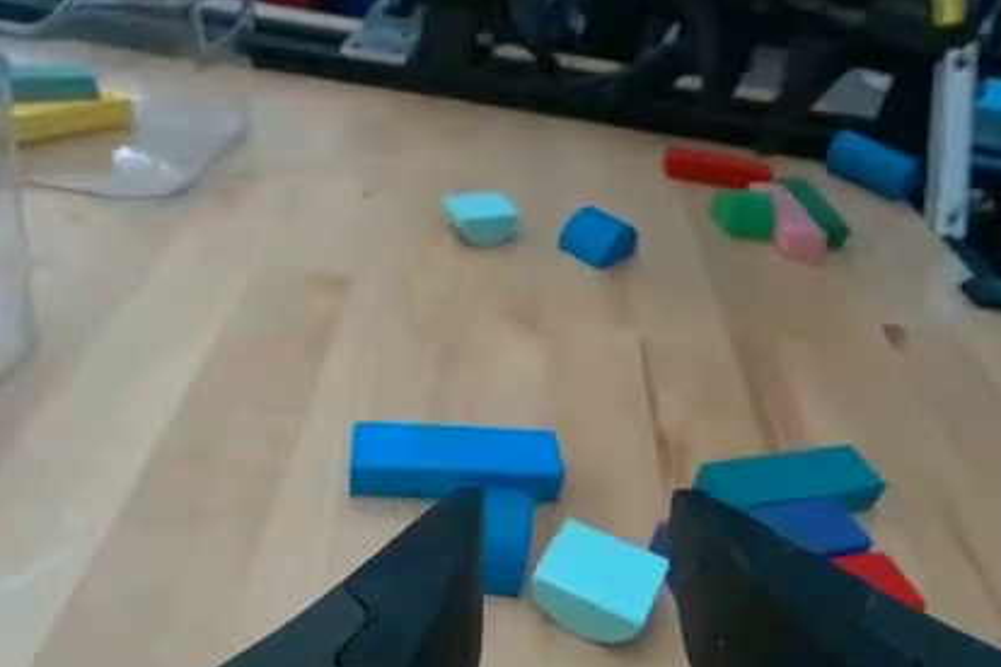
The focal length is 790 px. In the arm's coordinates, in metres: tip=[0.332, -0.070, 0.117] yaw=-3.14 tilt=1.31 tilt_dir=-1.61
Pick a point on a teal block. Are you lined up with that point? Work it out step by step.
Teal block: pixel (598, 581)
Where the gripper would land if lowered straight down: below the picture
Error right in the picture ≈ 0.035 m
Error up in the picture ≈ 0.084 m
Picture right, in the arm's axes = (cos(yaw), sin(yaw)) = (cos(-3.14), sin(-3.14)) = (-1.000, -0.002)
Picture up, in the arm's axes = (-sin(yaw), cos(yaw)) = (0.002, -1.000)
Move = error right × picture right + error up × picture up = 0.035 × (-1.000, -0.002) + 0.084 × (0.002, -1.000) = (-0.035, -0.084) m
Goal = tip + move = (0.332, -0.070) + (-0.035, -0.084) = (0.297, -0.154) m
Distance to move = √((-0.035)² + (-0.084)²) = 0.091 m
Lined up (within 0.02 m)? 0.091 ≥ 0.02, so no
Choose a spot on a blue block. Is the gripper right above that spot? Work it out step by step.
Blue block: pixel (414, 460)
Where the gripper would land if lowered straight down: below the picture
Error right in the picture ≈ -0.025 m
Error up in the picture ≈ 0.132 m
Picture right, in the arm's axes = (cos(yaw), sin(yaw)) = (cos(-3.14), sin(-3.14)) = (-1.000, -0.002)
Picture up, in the arm's axes = (-sin(yaw), cos(yaw)) = (0.002, -1.000)
Move = error right × picture right + error up × picture up = -0.025 × (-1.000, -0.002) + 0.132 × (0.002, -1.000) = (0.025, -0.132) m
Goal = tip + move = (0.332, -0.070) + (0.025, -0.132) = (0.357, -0.202) m
Distance to move = √(0.025² + (-0.132)²) = 0.134 m
Lined up (within 0.02 m)? 0.134 ≥ 0.02, so no
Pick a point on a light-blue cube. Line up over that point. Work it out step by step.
Light-blue cube: pixel (479, 211)
Where the gripper would land if lowered straight down: below the picture
Error right in the picture ≈ -0.009 m
Error up in the picture ≈ 0.329 m
Picture right, in the arm's axes = (cos(yaw), sin(yaw)) = (cos(-3.14), sin(-3.14)) = (-1.000, -0.002)
Picture up, in the arm's axes = (-sin(yaw), cos(yaw)) = (0.002, -1.000)
Move = error right × picture right + error up × picture up = -0.009 × (-1.000, -0.002) + 0.329 × (0.002, -1.000) = (0.010, -0.329) m
Goal = tip + move = (0.332, -0.070) + (0.010, -0.329) = (0.342, -0.399) m
Distance to move = √(0.010² + (-0.329)²) = 0.329 m
Already lined up (within 0.02 m)? 0.329 ≥ 0.02, so no
